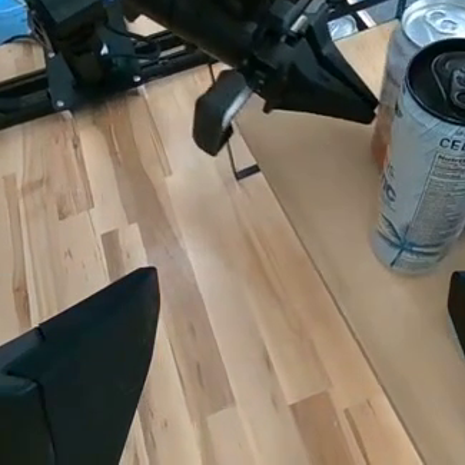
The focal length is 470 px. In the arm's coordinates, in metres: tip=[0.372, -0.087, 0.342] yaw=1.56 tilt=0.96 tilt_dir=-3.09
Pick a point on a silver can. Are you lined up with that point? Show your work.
Silver can: pixel (461, 102)
Where the gripper would land if lowered vertically: (321, 458)
Offset right in the picture ≈ 0.068 m
Offset up in the picture ≈ 0.106 m
Picture right, in the arm's axes = (cos(yaw), sin(yaw)) = (cos(1.56), sin(1.56)) = (0.011, 1.000)
Picture up, in the arm's axes = (-sin(yaw), cos(yaw)) = (-1.000, 0.011)
Move = offset right × picture right + offset up × picture up = 0.068 × (0.011, 1.000) + 0.106 × (-1.000, 0.011) = (-0.105, 0.069) m
Goal = tip + move = (0.372, -0.087) + (-0.105, 0.069) = (0.267, -0.018) m
Length of the move = √((-0.105)² + 0.069²) = 0.126 m
Lined up (within 0.02 m)? 0.126 ≥ 0.02, so no
